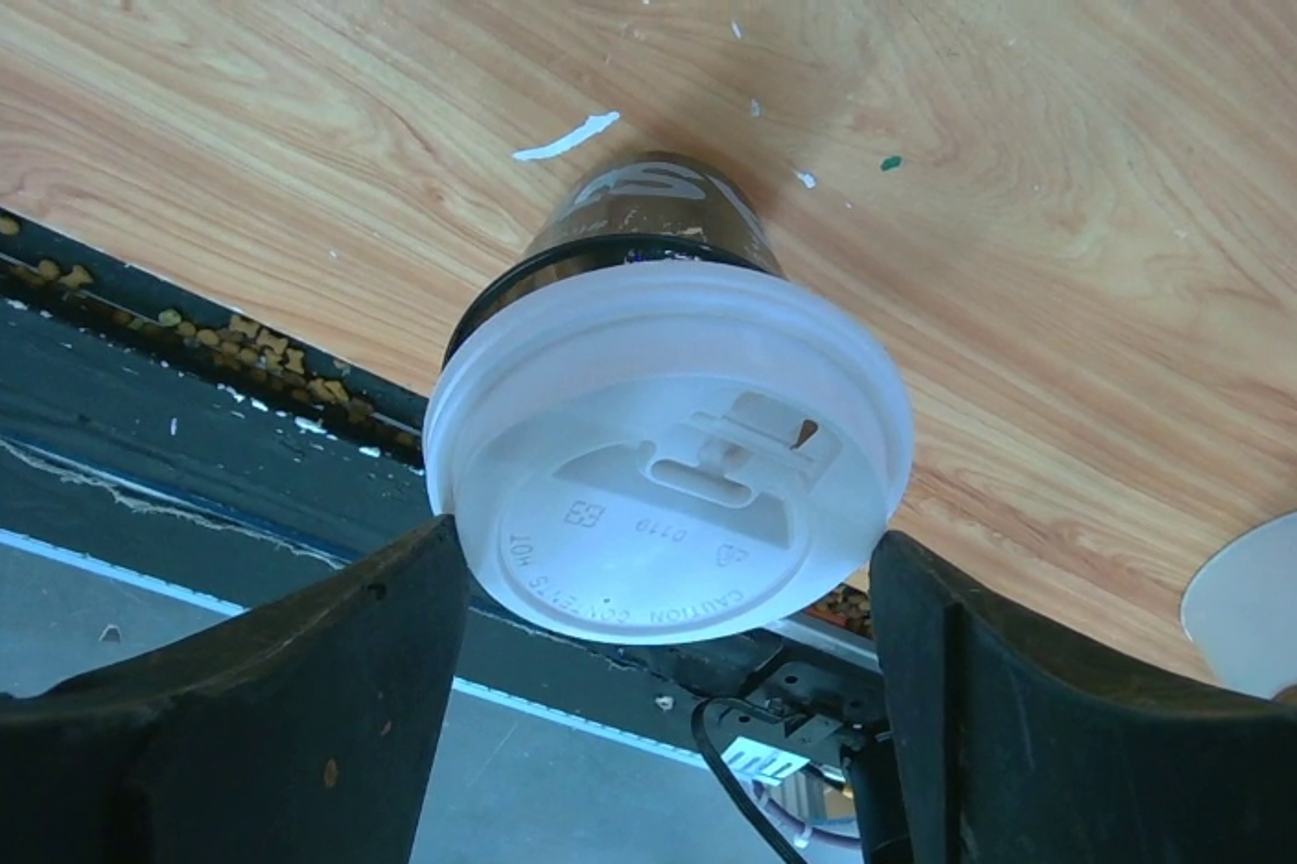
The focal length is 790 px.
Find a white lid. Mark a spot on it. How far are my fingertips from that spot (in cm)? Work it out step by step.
Where the fingertips would meet: pixel (667, 533), depth ≈ 14.9 cm
White lid: pixel (666, 516), depth ≈ 13.5 cm
Ahead = object depth − fingertip depth = 13.5 − 14.9 = -1.4 cm
Right of the fingertips ≈ 0.0 cm
Down from the fingertips ≈ -0.5 cm
Straight-line distance = √(ahead² + right² + down²) = √((-1.4)² + 0.0² + (-0.5)²) = 1.5 cm
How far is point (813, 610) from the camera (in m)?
0.384
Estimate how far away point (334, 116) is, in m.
0.224
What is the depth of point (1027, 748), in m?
0.074
